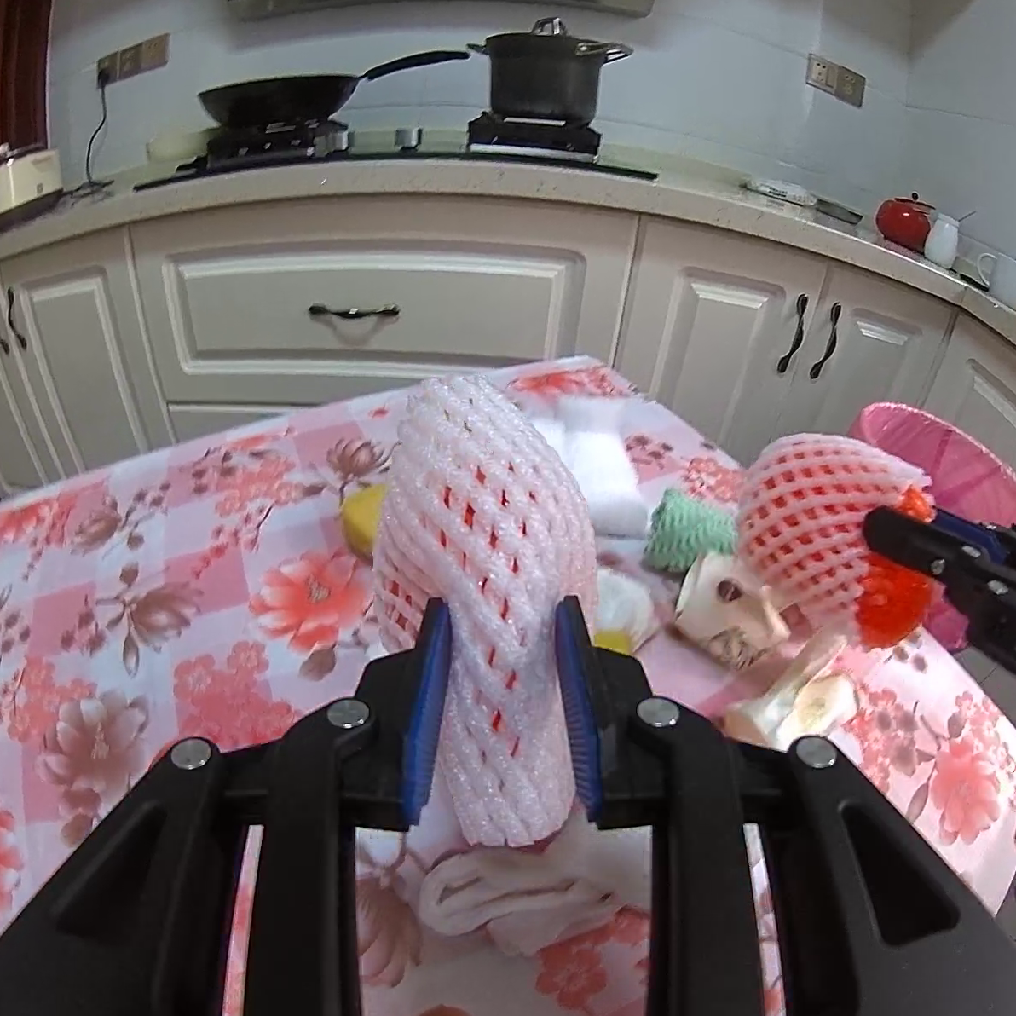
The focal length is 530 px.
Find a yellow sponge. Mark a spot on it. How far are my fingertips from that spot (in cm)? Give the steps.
Where the fingertips would meet: pixel (502, 623), depth ≈ 13.1 cm
Yellow sponge: pixel (361, 511), depth ≈ 30.6 cm
Forward = object depth - fingertip depth = 30.6 - 13.1 = 17.5 cm
Right of the fingertips ≈ -8.4 cm
Down from the fingertips ≈ -1.9 cm
Distance = √(forward² + right² + down²) = √(17.5² + (-8.4)² + (-1.9)²) = 19.5 cm
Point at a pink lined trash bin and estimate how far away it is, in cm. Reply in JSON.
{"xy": [897, 423], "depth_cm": 43.3}
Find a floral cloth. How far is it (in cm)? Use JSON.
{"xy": [96, 619], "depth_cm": 25.3}
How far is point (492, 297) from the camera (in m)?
0.665
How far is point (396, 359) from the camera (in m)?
0.728
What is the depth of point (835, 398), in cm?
73.8
